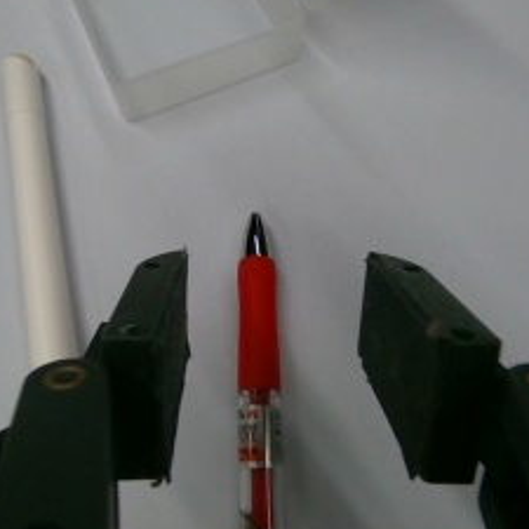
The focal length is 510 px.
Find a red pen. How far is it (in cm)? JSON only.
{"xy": [257, 276], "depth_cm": 15.3}
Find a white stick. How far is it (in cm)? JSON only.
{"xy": [36, 210], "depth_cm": 16.5}
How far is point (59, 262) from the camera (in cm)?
16.1
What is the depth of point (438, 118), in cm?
18.0
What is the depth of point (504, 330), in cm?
15.3
